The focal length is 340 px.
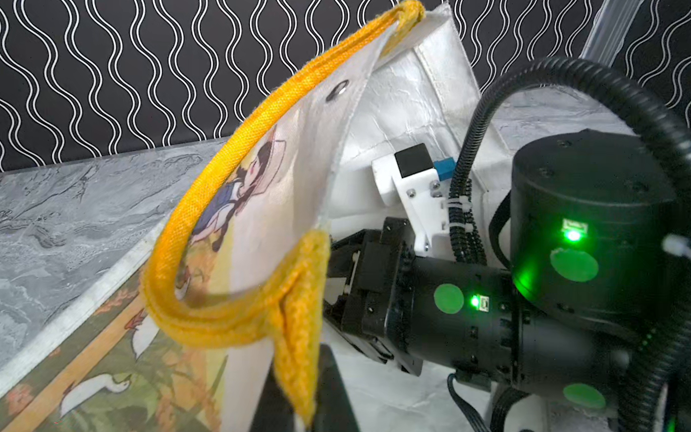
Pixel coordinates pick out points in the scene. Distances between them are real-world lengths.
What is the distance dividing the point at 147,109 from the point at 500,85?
1.577 ft

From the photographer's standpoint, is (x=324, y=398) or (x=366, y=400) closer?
(x=324, y=398)

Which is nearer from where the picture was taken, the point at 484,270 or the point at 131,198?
the point at 484,270

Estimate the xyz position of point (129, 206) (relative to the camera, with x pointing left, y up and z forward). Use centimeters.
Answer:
(26.6, 1.2, 39.1)

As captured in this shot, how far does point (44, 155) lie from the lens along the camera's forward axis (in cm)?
45.2

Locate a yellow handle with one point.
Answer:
(225, 157)

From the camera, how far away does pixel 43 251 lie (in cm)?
34.0

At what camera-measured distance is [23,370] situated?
258 mm

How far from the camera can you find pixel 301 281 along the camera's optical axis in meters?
0.08

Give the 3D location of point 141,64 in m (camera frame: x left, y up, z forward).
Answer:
(0.284, 0.197, 0.421)

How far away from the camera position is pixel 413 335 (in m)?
0.19

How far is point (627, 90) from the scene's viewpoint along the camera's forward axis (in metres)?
0.12

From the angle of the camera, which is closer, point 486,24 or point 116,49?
point 116,49

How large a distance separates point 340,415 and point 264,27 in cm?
48.3

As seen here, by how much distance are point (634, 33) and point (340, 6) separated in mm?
503

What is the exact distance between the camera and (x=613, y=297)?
14.6cm

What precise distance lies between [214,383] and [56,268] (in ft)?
0.70

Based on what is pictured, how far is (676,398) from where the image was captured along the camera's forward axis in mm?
154
